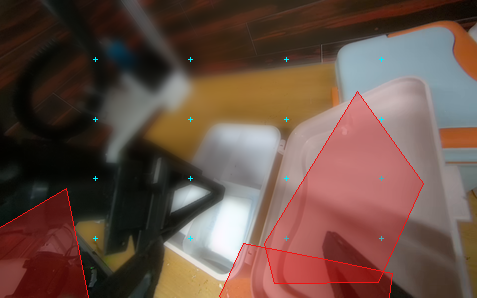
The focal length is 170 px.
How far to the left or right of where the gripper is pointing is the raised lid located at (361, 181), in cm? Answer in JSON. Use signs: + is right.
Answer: {"right_cm": 11.6}
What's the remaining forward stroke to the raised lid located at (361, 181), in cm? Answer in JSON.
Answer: {"result_cm": 7.1}
